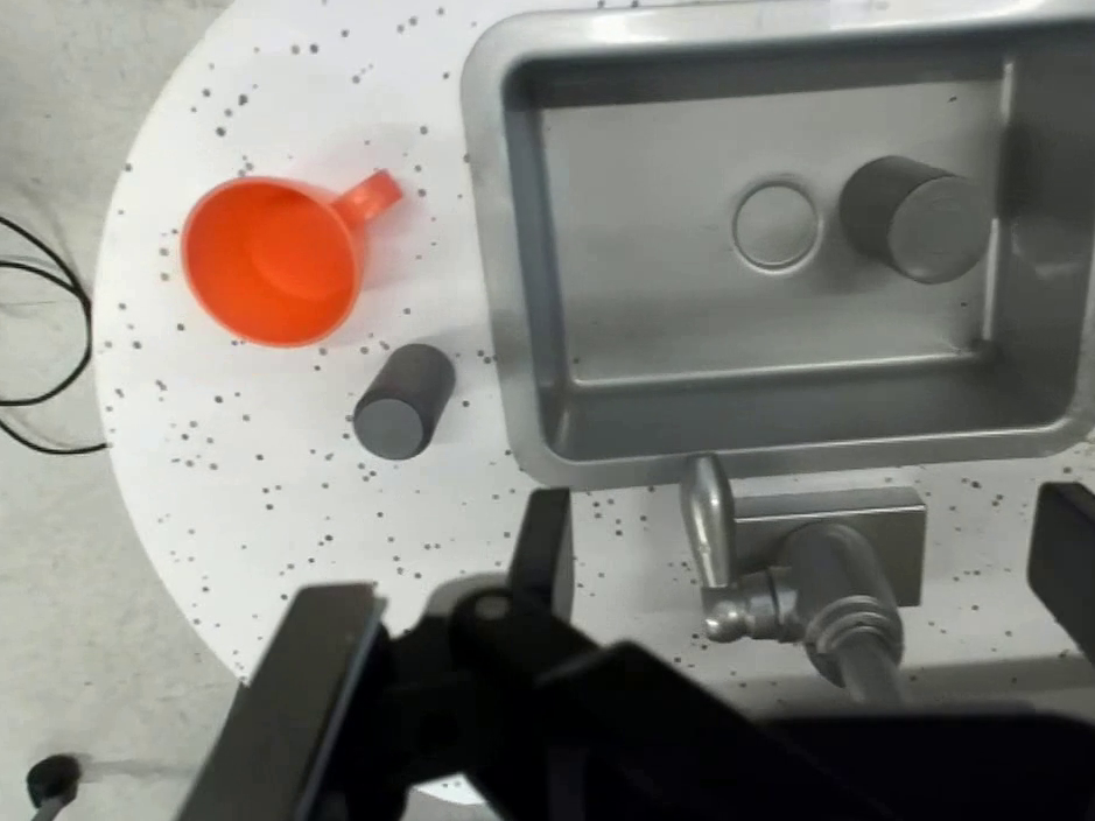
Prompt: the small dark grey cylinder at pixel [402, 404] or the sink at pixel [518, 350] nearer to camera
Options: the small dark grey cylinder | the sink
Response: the small dark grey cylinder

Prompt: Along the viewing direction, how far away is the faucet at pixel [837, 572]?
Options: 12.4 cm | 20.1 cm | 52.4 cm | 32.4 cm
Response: 32.4 cm

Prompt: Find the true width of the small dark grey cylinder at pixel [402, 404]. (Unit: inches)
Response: 1.0 in

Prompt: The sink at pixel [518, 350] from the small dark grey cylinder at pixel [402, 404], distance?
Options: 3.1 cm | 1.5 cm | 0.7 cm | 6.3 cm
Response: 6.3 cm

